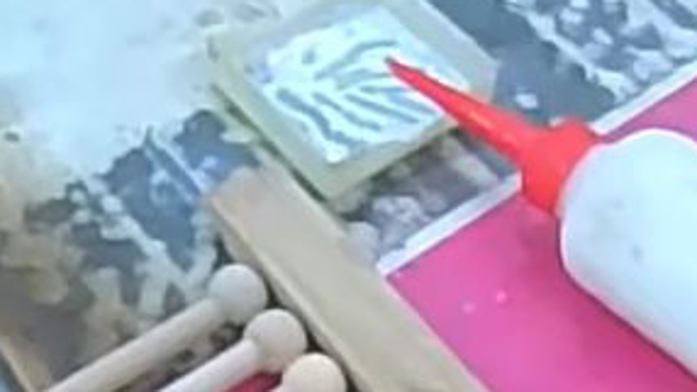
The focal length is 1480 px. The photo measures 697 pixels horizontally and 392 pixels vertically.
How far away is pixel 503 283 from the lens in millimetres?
475

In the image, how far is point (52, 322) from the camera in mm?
455

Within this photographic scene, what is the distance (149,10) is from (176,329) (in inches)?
5.58

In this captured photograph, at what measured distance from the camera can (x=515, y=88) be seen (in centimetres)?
52.5

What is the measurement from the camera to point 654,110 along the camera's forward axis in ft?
1.696

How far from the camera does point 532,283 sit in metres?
0.475

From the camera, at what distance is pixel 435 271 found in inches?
18.84

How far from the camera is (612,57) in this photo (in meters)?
0.535

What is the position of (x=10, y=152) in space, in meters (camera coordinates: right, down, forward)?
(-0.112, -0.015, 0.495)

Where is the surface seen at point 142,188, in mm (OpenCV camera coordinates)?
(-68, -2, 489)

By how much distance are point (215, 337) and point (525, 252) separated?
0.105 m

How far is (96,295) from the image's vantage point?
0.462 m

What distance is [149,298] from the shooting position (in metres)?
0.463

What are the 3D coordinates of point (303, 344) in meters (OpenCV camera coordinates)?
(-0.013, 0.044, 0.440)
